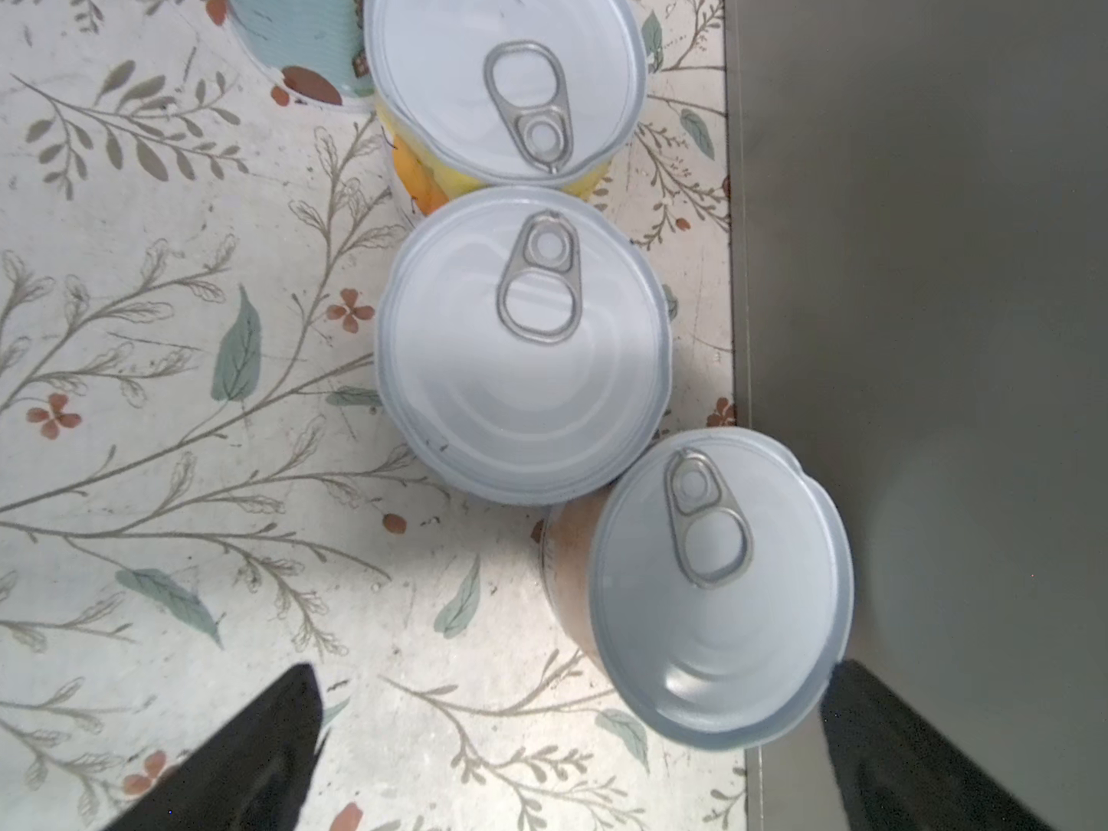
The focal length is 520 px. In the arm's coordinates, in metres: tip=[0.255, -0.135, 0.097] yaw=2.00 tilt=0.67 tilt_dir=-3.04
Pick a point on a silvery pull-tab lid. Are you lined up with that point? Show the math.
Silvery pull-tab lid: at (719, 599)
Going straight down, the gripper lands at: (504, 601)
Offset right in the image ≈ 0.048 m
Offset up in the image ≈ 0.009 m
Image right, in the arm's axes = (cos(yaw), sin(yaw)) = (cos(2.00), sin(2.00)) = (-0.416, 0.909)
Image up, in the arm's axes = (-sin(yaw), cos(yaw)) = (-0.909, -0.416)
Move = offset right × image right + offset up × image up = 0.048 × (-0.416, 0.909) + 0.009 × (-0.909, -0.416) = (-0.028, 0.040) m
Target = tip + move = (0.255, -0.135) + (-0.028, 0.040) = (0.227, -0.095) m
Length of the move = √((-0.028)² + 0.040²) = 0.049 m
Lined up (within 0.02 m)? 0.049 ≥ 0.02, so no
